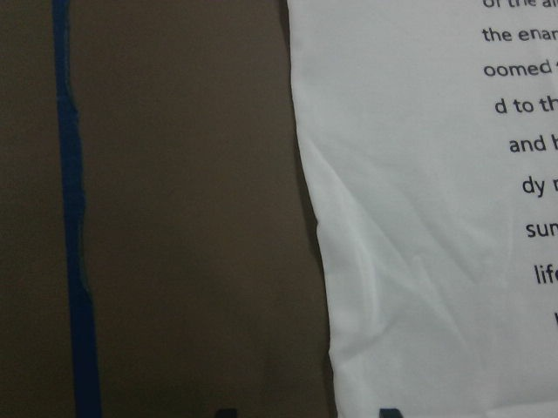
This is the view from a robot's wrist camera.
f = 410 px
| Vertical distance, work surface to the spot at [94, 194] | 0.0cm |
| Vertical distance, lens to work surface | 18.5cm |
